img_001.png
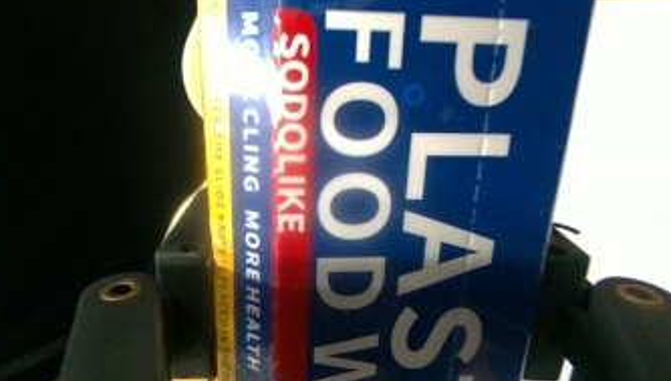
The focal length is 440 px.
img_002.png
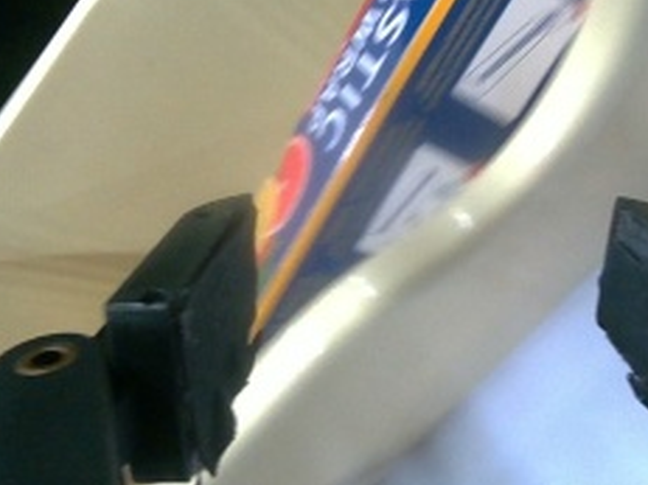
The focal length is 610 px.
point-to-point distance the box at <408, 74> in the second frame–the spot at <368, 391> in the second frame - 10 centimeters
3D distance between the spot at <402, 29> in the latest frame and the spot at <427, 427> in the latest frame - 18 centimeters
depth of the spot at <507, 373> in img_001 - 8 centimeters
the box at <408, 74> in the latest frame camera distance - 16 centimeters
